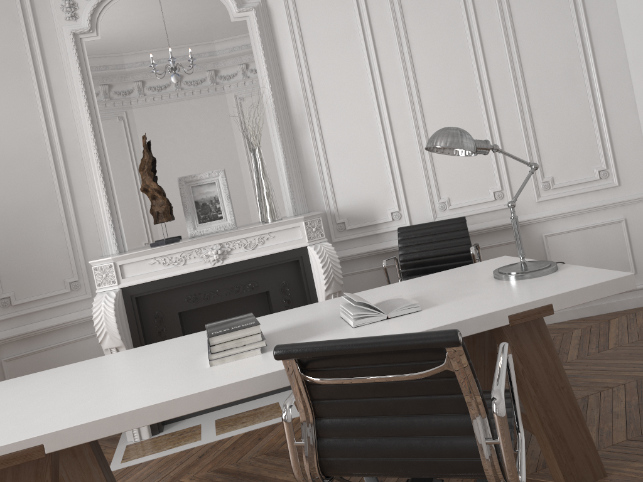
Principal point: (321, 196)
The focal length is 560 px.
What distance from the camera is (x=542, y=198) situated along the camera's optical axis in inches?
158

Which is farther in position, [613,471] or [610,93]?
[610,93]

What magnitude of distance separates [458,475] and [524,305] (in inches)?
30.9

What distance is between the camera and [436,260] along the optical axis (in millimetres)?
3719

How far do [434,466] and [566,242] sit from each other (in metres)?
3.07

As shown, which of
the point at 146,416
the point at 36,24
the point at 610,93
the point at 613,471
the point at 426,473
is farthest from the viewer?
the point at 610,93

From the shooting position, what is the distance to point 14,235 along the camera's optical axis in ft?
11.7

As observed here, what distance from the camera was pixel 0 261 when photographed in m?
3.53

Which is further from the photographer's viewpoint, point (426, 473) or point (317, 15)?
point (317, 15)

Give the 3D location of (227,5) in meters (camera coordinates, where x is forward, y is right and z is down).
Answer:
(4.00, -0.68, -1.37)

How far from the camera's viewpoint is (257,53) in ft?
13.2

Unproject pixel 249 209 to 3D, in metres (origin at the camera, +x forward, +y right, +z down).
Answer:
(3.99, -0.52, 0.10)

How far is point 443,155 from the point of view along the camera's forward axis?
4.06m

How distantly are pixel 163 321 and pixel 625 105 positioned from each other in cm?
354

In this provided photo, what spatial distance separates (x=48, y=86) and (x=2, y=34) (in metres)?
0.42

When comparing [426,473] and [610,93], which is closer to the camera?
[426,473]

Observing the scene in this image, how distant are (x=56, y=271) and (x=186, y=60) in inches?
66.2

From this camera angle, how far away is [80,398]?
192 centimetres

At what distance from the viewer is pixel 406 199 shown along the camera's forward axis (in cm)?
409

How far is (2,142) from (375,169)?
251cm

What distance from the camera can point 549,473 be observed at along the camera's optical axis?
2.21 metres

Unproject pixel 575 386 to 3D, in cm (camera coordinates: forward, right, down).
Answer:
(293, 134, 101)

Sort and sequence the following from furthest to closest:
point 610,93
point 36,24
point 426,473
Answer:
point 610,93
point 36,24
point 426,473
